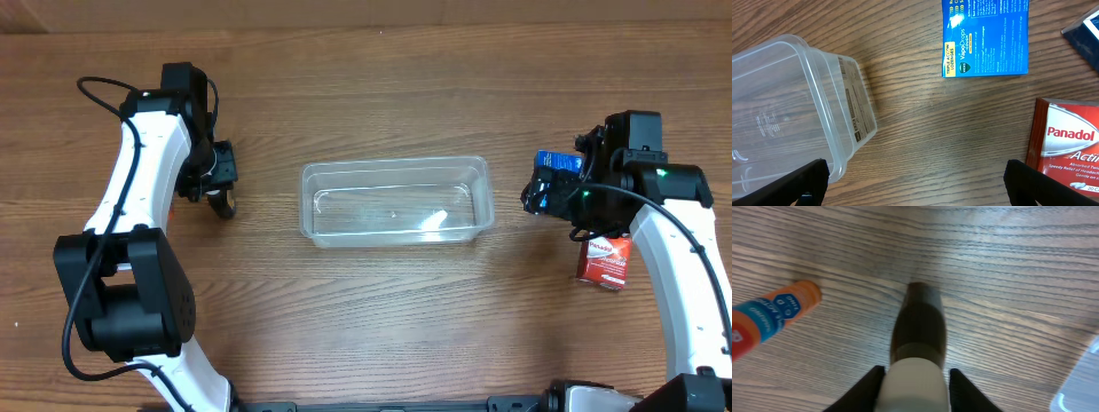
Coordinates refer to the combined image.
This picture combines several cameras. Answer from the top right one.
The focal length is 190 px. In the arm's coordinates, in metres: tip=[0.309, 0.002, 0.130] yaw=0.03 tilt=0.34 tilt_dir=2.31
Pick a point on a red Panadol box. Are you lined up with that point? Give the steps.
Red Panadol box: pixel (1070, 149)
Going straight down, the gripper lands at: (939, 111)
Gap right in the image ≈ 0.126 m
Gap up in the image ≈ -0.024 m
Image right, in the arm's axes = (cos(yaw), sin(yaw)) = (cos(0.03), sin(0.03)) = (1.000, 0.030)
Image up, in the arm's axes = (-sin(yaw), cos(yaw)) = (-0.030, 1.000)
Move = gap right × image right + gap up × image up = 0.126 × (1.000, 0.030) + (-0.024) × (-0.030, 1.000) = (0.127, -0.020) m
Target = tip + move = (0.309, 0.002) + (0.127, -0.020) = (0.436, -0.018) m
Length of the move = √(0.127² + (-0.020)²) = 0.129 m
Lined up (within 0.02 m)? 0.129 ≥ 0.02, so no
